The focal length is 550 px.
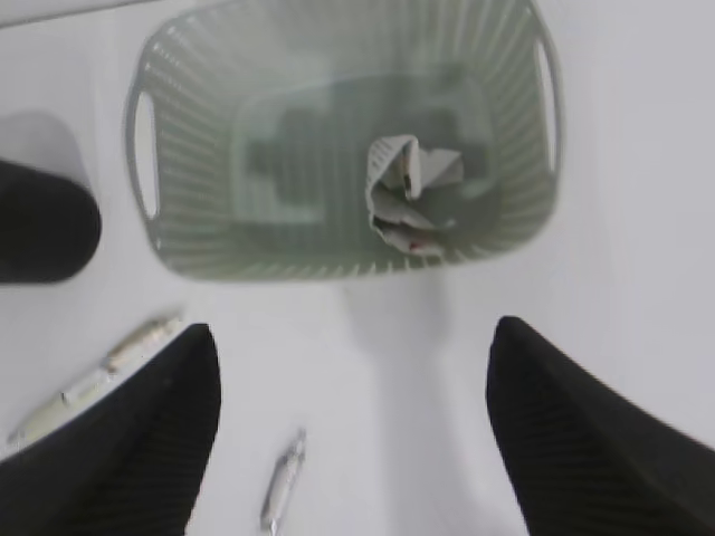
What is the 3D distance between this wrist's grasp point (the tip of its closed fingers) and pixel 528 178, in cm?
20.9

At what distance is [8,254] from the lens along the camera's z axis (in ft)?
1.044

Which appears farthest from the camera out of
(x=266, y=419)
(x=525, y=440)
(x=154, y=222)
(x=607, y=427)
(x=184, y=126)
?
(x=266, y=419)

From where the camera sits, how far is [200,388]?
0.108 meters

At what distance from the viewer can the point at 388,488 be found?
34.3 centimetres

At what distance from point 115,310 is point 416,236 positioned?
8.19 inches

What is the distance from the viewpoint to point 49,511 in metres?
0.060

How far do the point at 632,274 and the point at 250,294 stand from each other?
0.237 m

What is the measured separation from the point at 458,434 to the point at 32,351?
28.9 cm

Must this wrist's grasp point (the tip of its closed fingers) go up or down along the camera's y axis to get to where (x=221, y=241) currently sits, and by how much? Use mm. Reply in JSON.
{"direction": "up", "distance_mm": 29}

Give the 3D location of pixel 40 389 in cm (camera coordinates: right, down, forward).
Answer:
(-21.6, 9.6, 37.4)

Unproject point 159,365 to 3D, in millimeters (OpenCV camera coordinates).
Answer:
(-36, 21, 98)

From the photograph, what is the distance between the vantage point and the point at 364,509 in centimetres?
34.5

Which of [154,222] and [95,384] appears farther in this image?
[95,384]

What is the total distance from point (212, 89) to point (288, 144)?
0.057m

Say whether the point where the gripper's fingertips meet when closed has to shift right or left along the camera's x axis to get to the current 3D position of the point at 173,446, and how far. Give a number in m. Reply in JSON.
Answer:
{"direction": "left", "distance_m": 0.031}

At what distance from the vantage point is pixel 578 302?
334mm

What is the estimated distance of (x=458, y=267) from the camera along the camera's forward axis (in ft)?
1.126

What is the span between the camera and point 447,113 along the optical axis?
13.58 inches

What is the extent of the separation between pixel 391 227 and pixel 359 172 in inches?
2.00

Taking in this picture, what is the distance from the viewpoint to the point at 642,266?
330 millimetres

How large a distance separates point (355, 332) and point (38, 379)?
220 millimetres

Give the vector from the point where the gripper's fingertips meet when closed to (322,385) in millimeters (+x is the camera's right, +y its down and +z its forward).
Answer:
(-23, 64, 230)

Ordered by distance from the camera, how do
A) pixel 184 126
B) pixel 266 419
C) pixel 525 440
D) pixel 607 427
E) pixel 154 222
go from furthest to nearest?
pixel 266 419 > pixel 184 126 > pixel 154 222 > pixel 525 440 > pixel 607 427

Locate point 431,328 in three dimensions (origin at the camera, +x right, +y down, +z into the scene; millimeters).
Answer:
(45, 51, 344)

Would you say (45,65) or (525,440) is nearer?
(525,440)
